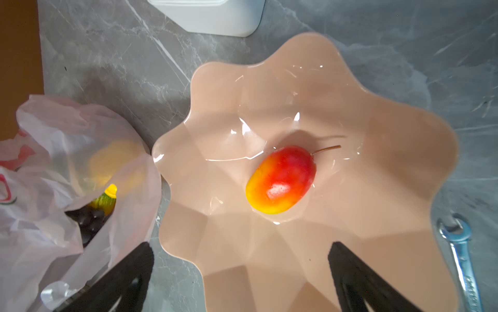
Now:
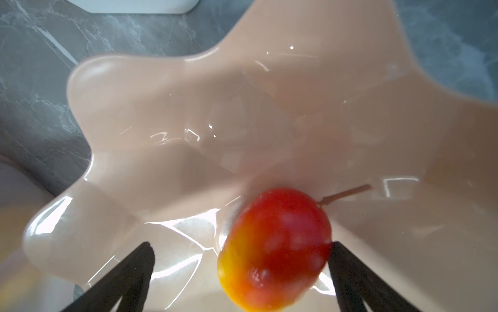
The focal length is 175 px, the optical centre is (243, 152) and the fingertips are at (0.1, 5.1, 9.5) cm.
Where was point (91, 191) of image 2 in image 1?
[184, 131]
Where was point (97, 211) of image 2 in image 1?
[185, 144]
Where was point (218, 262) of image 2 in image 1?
[248, 182]
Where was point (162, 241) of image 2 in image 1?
[213, 173]
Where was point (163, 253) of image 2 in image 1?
[213, 180]
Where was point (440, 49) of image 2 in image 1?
[400, 72]
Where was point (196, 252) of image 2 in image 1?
[232, 185]
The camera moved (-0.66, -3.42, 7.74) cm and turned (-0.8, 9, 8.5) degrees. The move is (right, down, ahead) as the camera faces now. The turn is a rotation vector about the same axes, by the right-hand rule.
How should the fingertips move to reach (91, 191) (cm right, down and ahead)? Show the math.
In image 1: (184, 131)
Lens distortion: small
Corrected for the turn = (184, 131) rotated by (0.8, -9, -8.5) degrees = (148, 139)
Parallax in x = 148 - 91 = 57 px
Pixels from centre = 148 - 243 = -95 px
Depth = (focal length * move right - pixels from centre * move ahead) / parallax = (175 * (-0.66) - (-95) * 7.74) / 57 = (-115.5 - (-735.3)) / 57 = 619.8 / 57 = 10.9 cm
Right of the camera = (x - centre x) * depth / focal length = (91 - 243) * 10.9 / 175 = -9.5 cm
Down from the camera = (y - centre y) * depth / focal length = (191 - 152) * 10.9 / 175 = 2.4 cm
From the fingertips = (right, down, depth) - fingertips = (-9.5, 2.4, 10.9) - (0.1, 5.1, 9.5) = (-9.6, -2.7, 1.4) cm
Would closing now pinch that exact spot? no
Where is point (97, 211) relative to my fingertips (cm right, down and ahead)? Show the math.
In image 1: (185, 144)
Lens distortion: small, but non-square pixels can throw off triangulation
Estimated depth: about 11.0 cm
Right of the camera: about -9.2 cm
Down from the camera: about 3.5 cm
From the fingertips = (right, down, depth) - fingertips = (-9.2, 3.5, 11.0) - (0.1, 5.1, 9.5) = (-9.3, -1.6, 1.5) cm
Would closing now pinch that exact spot? no
